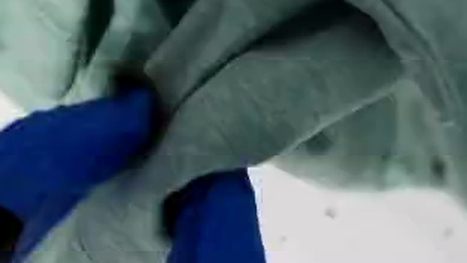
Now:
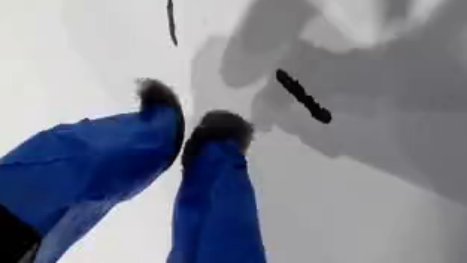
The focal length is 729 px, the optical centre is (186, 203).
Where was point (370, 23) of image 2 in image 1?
out of view
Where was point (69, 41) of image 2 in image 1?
out of view
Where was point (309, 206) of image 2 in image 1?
out of view
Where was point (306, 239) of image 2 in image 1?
out of view
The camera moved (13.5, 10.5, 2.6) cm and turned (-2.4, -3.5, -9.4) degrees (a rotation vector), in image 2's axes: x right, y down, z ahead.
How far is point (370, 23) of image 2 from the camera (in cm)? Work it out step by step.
In image 1: out of view, so can't triangulate
Estimated depth: about 13.8 cm
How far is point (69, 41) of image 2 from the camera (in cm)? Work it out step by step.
In image 1: out of view, so can't triangulate
Estimated depth: about 20.6 cm
